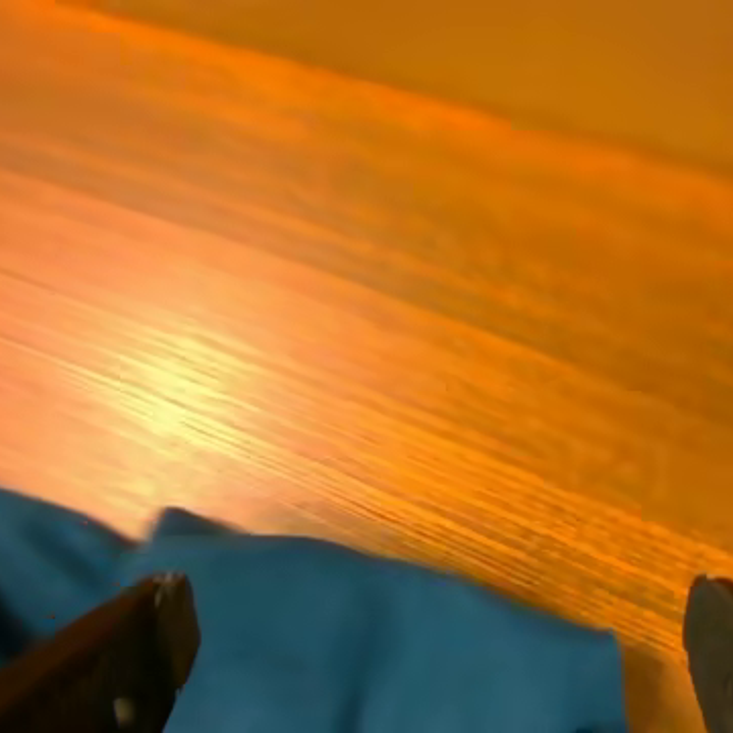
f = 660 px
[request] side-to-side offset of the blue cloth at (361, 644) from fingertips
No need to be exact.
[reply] My estimate is 3 centimeters to the left.
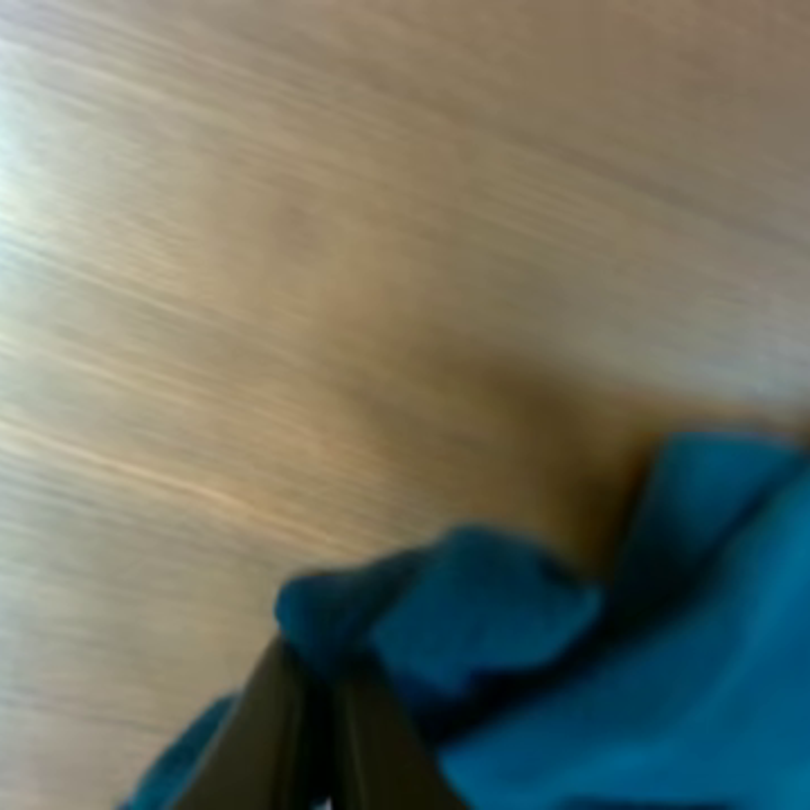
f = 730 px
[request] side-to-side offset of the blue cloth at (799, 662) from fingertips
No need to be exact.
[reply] My estimate is 17 centimeters to the right.
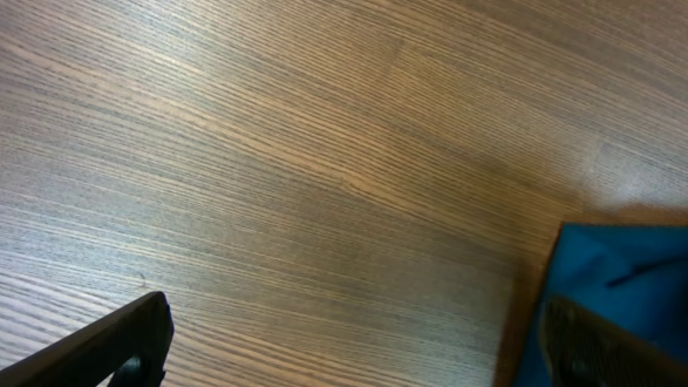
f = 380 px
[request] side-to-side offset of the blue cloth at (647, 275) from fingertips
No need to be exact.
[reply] My estimate is 22 centimeters to the right.
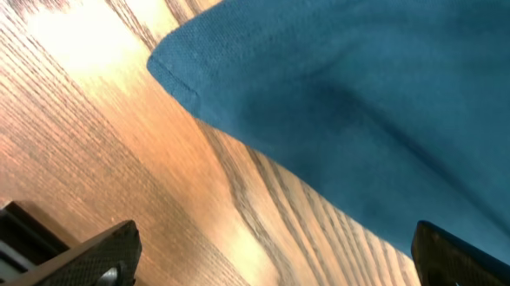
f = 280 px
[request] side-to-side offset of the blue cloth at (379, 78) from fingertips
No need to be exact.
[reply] My estimate is 5 centimeters to the right.
